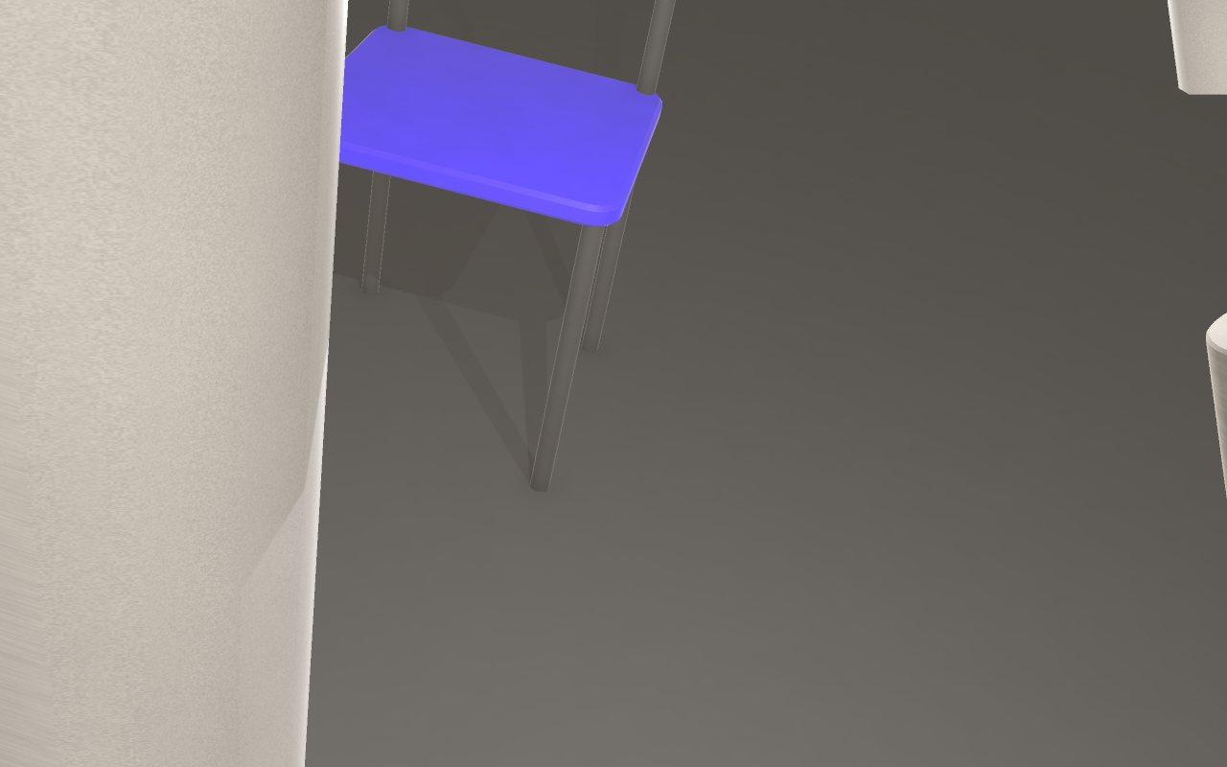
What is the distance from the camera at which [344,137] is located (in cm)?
163.6

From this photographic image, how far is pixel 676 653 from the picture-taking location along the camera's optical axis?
5.485 feet

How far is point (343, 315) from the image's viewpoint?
2.14 meters

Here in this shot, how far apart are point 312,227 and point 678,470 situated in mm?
1785

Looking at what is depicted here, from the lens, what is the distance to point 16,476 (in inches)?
7.88

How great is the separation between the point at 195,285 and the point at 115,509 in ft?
0.14

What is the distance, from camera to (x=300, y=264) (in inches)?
8.13

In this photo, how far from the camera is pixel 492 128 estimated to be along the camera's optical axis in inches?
68.37

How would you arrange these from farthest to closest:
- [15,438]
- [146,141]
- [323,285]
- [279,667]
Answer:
[279,667], [323,285], [15,438], [146,141]

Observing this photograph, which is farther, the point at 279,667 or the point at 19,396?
the point at 279,667

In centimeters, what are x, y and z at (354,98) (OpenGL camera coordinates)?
(-33.9, 37.3, -173.2)

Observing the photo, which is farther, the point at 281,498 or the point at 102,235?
the point at 281,498

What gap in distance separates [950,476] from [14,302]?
2021mm

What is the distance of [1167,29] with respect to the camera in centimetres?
443.7

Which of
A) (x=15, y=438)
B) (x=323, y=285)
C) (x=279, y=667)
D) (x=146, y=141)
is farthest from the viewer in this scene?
(x=279, y=667)

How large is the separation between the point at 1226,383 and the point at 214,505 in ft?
1.01

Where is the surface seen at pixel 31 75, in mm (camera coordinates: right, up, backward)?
(-72, 38, -164)

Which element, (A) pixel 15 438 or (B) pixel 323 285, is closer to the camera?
(A) pixel 15 438

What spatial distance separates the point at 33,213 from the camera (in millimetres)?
175

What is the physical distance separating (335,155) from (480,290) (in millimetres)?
2078

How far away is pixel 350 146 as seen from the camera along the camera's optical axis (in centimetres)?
162.7

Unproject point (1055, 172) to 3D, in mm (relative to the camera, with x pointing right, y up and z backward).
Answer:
(1076, 514, -3220)

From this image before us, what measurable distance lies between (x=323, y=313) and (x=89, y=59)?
0.07m
